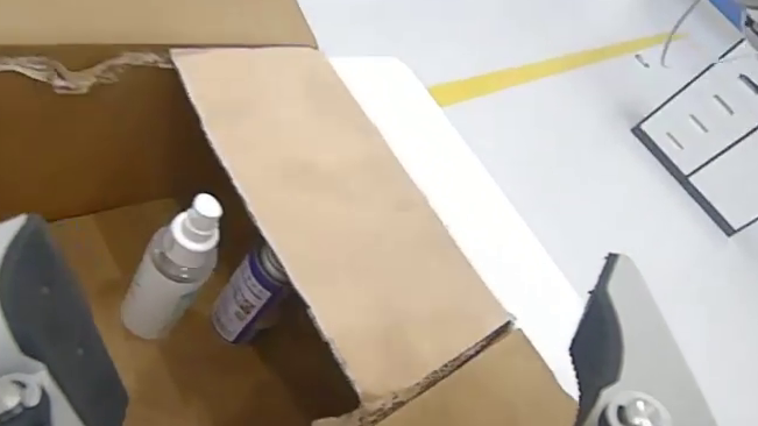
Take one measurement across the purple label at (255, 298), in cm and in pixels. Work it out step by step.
Physical size: about 3.8 cm
Edge pixels: (228, 281), (276, 312)
Size in pixels = sqrt((276 - 228)^2 + (312 - 281)^2) = 57 px
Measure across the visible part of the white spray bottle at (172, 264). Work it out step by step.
Physical size: about 3.8 cm
Edge pixels: (147, 248), (203, 285)
Size in pixels = sqrt((203 - 147)^2 + (285 - 248)^2) = 67 px
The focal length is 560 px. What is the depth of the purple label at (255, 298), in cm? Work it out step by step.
Depth = focal length * physical size / size in pixels = 560 * 3.8 / 57 = 37.3 cm
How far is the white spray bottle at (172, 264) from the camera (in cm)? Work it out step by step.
Depth = focal length * physical size / size in pixels = 560 * 3.8 / 67 = 31.8 cm
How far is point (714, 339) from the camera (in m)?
1.991
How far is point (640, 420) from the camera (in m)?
0.081
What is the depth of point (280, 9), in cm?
38.7
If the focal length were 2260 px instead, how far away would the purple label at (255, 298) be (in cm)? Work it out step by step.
Depth = focal length * physical size / size in pixels = 2260 * 3.8 / 57 = 150.7 cm
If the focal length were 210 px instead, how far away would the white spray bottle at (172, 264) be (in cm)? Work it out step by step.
Depth = focal length * physical size / size in pixels = 210 * 3.8 / 67 = 11.9 cm
